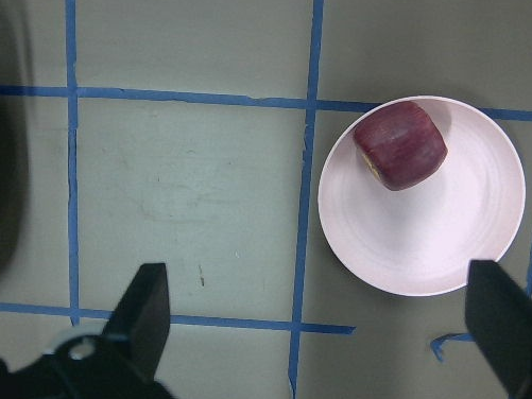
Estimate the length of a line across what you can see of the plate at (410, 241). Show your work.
True size ≈ 19.5 cm
Opposite edges: (338, 257), (503, 132)
Size in pixels = √((503 − 338)² + (257 − 132)²) = 207 px
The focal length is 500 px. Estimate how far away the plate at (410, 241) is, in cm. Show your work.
Distance from the camera = focal length × true size / size in pixels = 500 × 19.5 / 207 = 47.1 cm
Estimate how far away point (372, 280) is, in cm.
49.2
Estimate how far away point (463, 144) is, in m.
0.483
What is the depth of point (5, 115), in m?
0.496
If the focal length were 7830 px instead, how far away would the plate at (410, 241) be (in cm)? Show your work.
Distance from the camera = focal length × true size / size in pixels = 7830 × 19.5 / 207 = 737.6 cm
